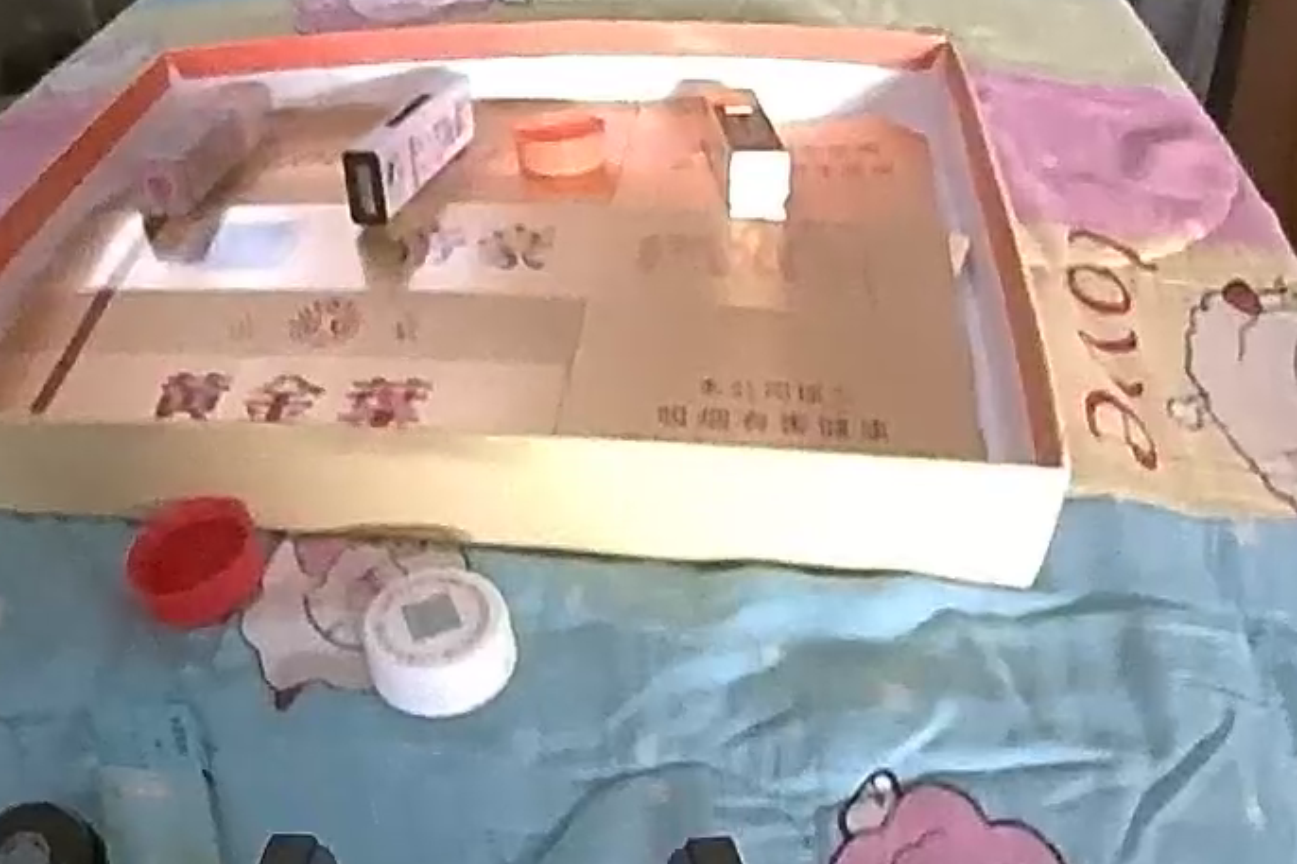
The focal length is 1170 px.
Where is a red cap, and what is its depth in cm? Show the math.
Pixel: (193, 560)
Edges: (141, 603), (251, 520)
Size in the image = √((251 − 141)² + (603 − 520)²) = 138 px
Actual size ≈ 3.1 cm
Depth = focal length × actual size ÷ size in the image = 1170 × 3.1 ÷ 138 = 26.3 cm
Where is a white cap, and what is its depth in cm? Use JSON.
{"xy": [439, 630], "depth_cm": 22.6}
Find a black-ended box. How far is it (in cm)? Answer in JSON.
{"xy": [411, 148], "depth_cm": 34.6}
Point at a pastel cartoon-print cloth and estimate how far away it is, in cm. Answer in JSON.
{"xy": [1006, 787], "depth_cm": 20.1}
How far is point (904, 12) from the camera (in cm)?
46.2
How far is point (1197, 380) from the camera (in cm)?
27.4
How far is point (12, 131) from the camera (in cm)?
46.2
